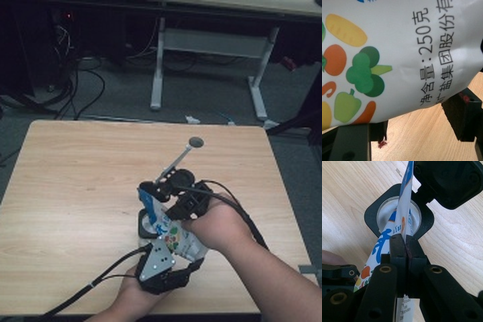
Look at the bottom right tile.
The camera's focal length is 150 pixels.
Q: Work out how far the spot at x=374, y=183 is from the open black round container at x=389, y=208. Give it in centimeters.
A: around 10.4 cm
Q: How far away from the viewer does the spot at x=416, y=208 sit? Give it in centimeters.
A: around 18.9 cm
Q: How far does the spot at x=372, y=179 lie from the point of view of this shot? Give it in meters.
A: around 0.268 m
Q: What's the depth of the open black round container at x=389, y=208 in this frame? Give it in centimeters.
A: around 19.4 cm
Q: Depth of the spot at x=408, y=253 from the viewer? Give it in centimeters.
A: around 8.6 cm
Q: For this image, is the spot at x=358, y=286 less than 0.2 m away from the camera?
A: yep
